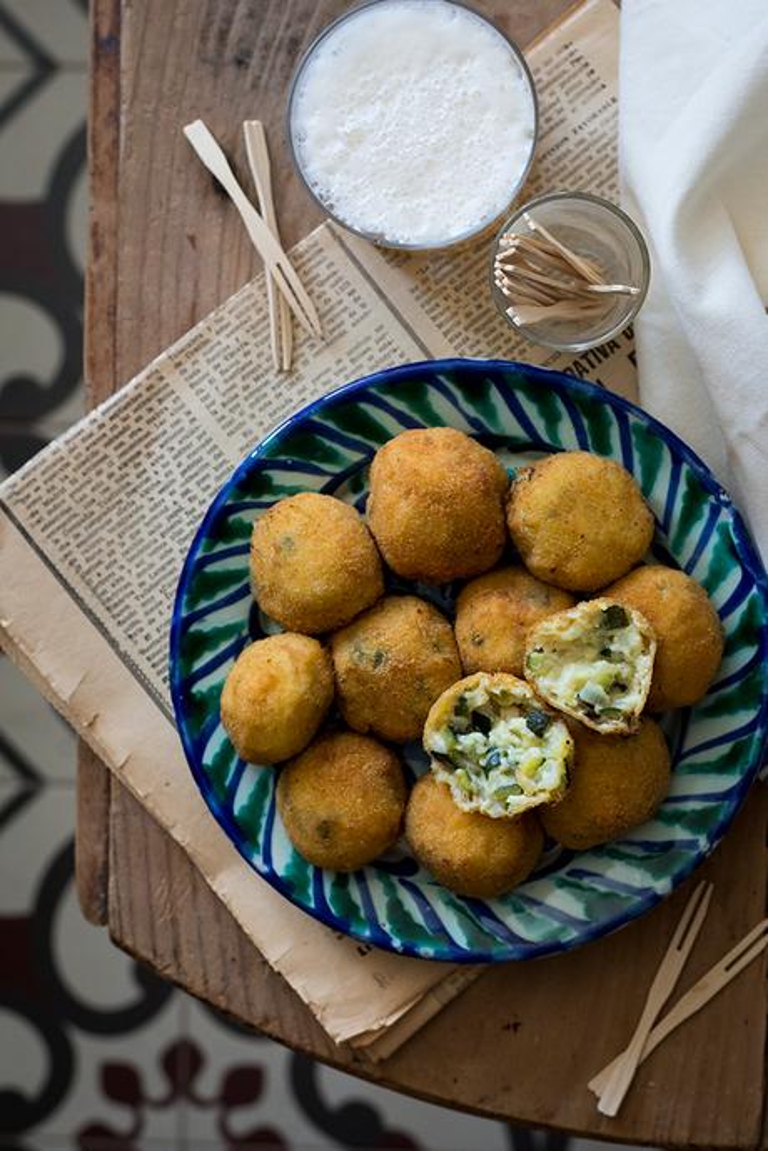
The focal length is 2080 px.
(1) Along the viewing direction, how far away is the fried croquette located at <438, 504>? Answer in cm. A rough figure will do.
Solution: Close to 69 cm.
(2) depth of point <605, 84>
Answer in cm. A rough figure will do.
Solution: It's roughly 75 cm from the lens.
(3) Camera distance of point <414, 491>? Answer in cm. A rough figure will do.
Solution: Depth: 69 cm.
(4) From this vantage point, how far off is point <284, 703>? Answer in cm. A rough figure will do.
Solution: Somewhere near 69 cm.
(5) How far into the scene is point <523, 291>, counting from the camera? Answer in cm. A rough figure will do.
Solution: The depth is 72 cm.
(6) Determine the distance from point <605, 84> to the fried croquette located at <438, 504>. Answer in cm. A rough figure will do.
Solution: approx 18 cm
